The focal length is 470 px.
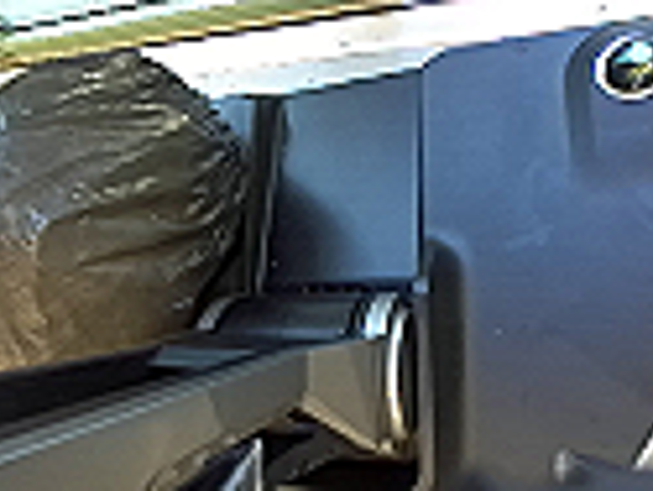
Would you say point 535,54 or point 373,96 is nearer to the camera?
point 535,54

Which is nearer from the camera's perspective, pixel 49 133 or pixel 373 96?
pixel 49 133

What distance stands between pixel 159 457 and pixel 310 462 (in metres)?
0.144

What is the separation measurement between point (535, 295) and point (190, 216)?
28.7cm

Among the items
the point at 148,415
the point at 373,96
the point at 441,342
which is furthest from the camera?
the point at 373,96

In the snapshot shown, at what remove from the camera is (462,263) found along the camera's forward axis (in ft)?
1.329

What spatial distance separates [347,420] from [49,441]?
203 mm

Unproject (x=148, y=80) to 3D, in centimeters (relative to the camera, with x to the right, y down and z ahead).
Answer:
(-14.0, -13.0, 37.7)

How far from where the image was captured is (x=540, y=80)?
1.342 feet

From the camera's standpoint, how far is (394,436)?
34.7cm

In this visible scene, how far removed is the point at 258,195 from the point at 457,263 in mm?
246

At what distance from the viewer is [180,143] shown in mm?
376

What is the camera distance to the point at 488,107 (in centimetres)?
42.4

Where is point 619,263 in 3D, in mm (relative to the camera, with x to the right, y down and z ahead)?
(230, 14, 364)

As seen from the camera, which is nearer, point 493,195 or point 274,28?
point 493,195

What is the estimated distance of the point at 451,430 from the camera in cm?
38.1

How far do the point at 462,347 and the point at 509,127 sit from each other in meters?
0.197

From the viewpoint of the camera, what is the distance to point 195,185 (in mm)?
387

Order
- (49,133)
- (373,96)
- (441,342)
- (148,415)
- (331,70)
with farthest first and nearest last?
(331,70) → (373,96) → (441,342) → (49,133) → (148,415)

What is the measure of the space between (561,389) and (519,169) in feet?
0.602

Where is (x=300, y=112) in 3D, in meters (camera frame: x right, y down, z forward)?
(-0.031, -0.159, 0.563)

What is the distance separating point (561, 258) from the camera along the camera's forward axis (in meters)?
0.379

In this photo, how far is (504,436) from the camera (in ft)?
1.210
